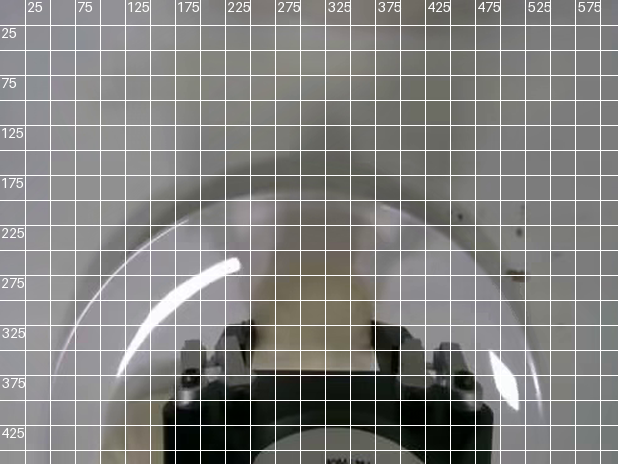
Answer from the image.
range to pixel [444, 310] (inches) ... 11.0
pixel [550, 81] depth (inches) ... 11.4
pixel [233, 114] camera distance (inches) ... 10.6
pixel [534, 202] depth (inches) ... 11.6
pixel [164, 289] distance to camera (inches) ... 10.0
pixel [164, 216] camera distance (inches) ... 10.6
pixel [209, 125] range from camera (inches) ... 10.6
